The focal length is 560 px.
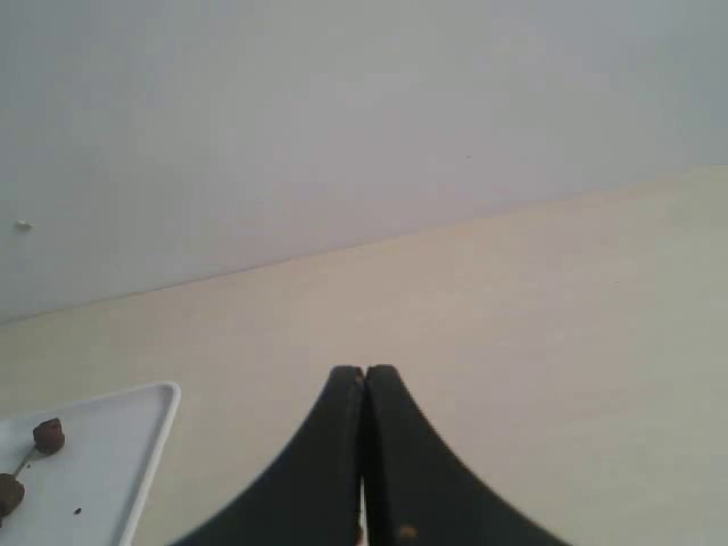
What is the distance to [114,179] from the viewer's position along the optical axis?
26.54 inches

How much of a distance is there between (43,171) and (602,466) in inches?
25.72

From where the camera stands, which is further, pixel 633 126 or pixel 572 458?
pixel 633 126

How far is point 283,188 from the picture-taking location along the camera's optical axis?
68.6 cm

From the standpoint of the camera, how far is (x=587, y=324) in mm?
459

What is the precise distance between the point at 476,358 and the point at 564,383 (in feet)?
0.24

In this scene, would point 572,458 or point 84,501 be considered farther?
point 84,501

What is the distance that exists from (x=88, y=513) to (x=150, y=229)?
1.262ft

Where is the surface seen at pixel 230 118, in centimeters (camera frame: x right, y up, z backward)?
(-15.2, 15.2, -64.7)

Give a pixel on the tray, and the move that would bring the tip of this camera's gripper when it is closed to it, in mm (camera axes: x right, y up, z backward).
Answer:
(137,454), offset (-172, -124, -313)

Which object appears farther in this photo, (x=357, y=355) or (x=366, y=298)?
(x=366, y=298)

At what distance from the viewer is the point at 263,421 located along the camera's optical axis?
17.40 inches

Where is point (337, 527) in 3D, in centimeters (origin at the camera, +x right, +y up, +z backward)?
(-0.3, -3.1, -6.3)

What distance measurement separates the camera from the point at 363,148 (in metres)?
0.67

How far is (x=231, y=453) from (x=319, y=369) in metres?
0.10

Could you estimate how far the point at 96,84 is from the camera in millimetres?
625

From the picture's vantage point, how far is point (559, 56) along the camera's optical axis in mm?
626

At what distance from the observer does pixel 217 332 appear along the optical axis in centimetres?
58.7
